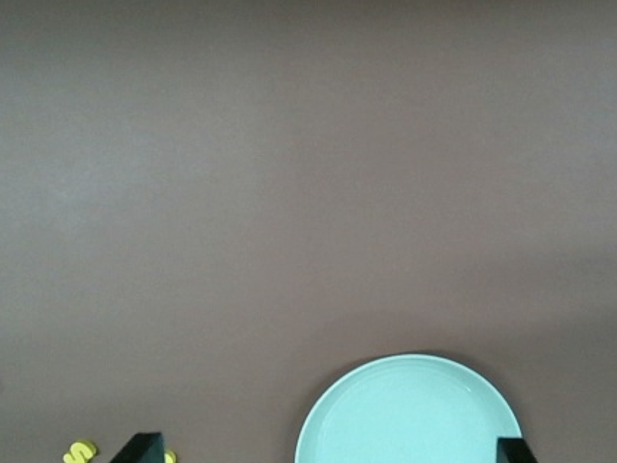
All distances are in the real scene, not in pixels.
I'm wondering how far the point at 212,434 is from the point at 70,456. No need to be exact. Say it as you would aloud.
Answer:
Twelve centimetres.
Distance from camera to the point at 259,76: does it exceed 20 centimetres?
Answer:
Yes.
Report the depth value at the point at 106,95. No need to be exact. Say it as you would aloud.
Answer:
Fifty centimetres.
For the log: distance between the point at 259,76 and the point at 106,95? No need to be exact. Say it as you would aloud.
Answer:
Thirteen centimetres.
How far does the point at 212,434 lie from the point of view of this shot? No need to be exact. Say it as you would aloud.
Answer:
Fifty-one centimetres.
